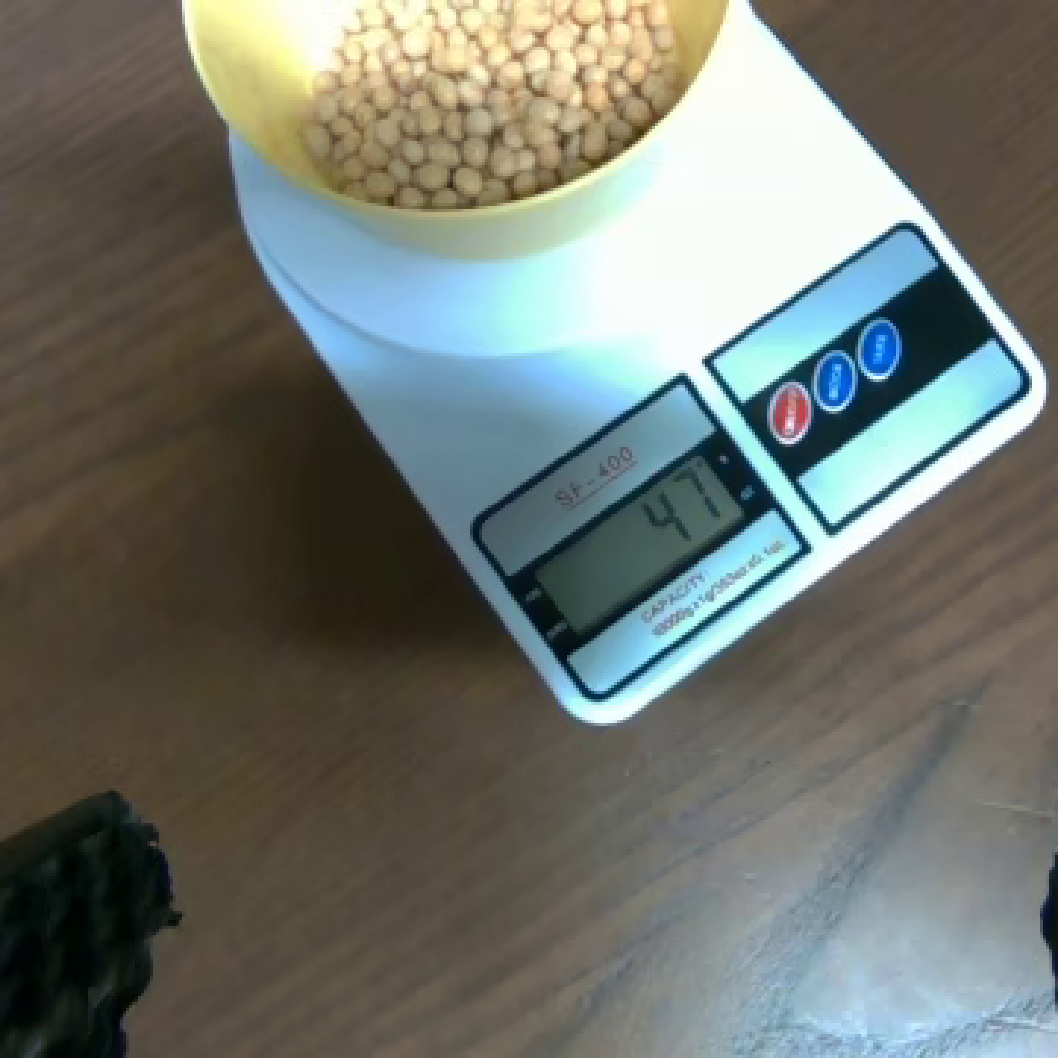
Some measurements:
**how long is the display actually, not in the image
(in cm) Write numbers in words.**
five centimetres

**How wide is the display, so I know how far to open the claw in cm? Write numbers in words.**
two centimetres

